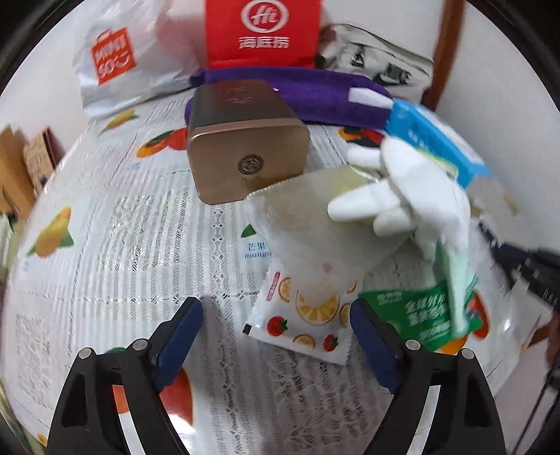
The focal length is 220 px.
Depth check: which is nearer the camera, pixel column 324, row 413 or pixel column 225, row 174?
Pixel column 324, row 413, it seems.
I want to know how far pixel column 264, row 211 is from the camera.
It's 15.1 cm away.
Is it pixel column 236, row 119 or pixel column 218, row 227 that's farther from the camera?
Pixel column 218, row 227 is deeper.
Along the viewing direction, how far away is pixel column 288, row 265?
The depth is 13.4 cm.
what is distance of pixel column 337, row 290 to the camera
That's 12.8 cm.
how far away is pixel column 225, row 174 from pixel column 288, row 265
Around 7.5 cm.
